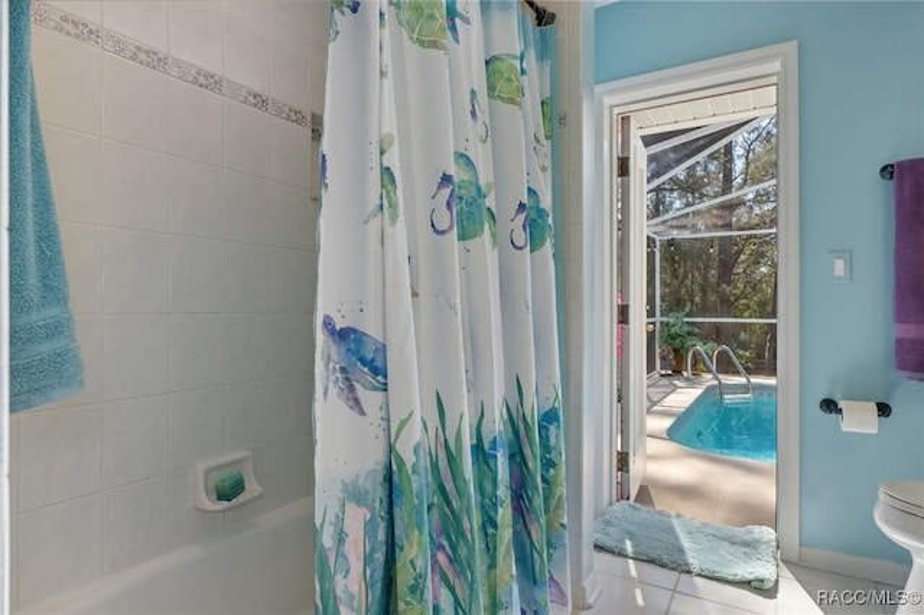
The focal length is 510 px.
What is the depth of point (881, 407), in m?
2.011
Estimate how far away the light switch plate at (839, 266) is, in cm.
203.9
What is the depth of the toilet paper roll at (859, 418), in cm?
192.3
